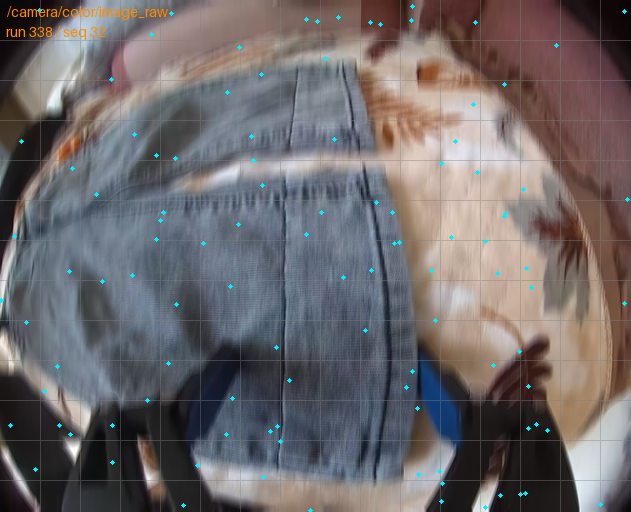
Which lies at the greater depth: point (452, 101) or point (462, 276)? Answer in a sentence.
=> Comparing point (462, 276) and point (452, 101), the more distant object is point (452, 101).
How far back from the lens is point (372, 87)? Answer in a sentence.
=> The camera is separated from point (372, 87) by 19.9 centimetres.
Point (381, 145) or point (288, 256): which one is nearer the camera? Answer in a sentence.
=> In the depth comparison of point (381, 145) and point (288, 256), the closer one is point (288, 256).
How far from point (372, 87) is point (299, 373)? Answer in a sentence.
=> distance from point (299, 373) to point (372, 87) is roughly 27.6 centimetres
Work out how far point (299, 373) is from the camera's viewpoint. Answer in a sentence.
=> Measured from the camera, point (299, 373) is 10.7 centimetres away.
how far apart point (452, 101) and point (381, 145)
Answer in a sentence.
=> Point (452, 101) and point (381, 145) sit about 14.4 centimetres from each other.
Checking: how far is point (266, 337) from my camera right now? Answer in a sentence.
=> Along the camera's viewing axis, point (266, 337) is 11.5 centimetres out.
